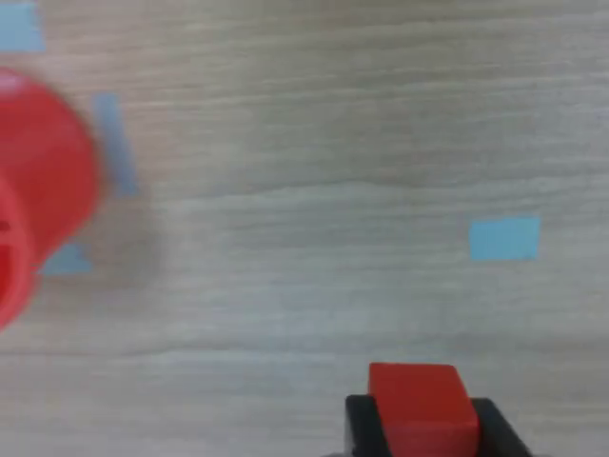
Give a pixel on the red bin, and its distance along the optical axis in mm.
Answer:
(38,195), 192 mm

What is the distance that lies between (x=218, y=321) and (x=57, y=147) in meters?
0.11

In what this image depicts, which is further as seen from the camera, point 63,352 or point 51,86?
point 63,352

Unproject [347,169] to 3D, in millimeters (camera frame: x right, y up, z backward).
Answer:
(18, 25, -237)

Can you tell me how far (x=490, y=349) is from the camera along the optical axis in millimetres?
267

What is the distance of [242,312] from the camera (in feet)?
0.90

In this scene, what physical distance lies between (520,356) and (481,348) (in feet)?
0.06

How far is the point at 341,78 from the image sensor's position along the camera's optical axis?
0.22m

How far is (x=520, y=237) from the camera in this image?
24.2 centimetres

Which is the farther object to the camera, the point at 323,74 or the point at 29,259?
the point at 323,74

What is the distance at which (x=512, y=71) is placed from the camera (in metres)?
0.21

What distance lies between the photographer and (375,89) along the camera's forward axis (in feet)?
0.73

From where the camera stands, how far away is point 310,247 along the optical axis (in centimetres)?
25.4

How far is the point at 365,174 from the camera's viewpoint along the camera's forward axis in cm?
23.7

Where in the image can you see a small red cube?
(421, 408)

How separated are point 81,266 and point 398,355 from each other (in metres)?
0.15

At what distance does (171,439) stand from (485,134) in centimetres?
22.1

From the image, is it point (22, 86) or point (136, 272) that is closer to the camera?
point (22, 86)

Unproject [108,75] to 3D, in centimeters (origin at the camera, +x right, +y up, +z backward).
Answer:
(-7.7, 6.1, -23.1)
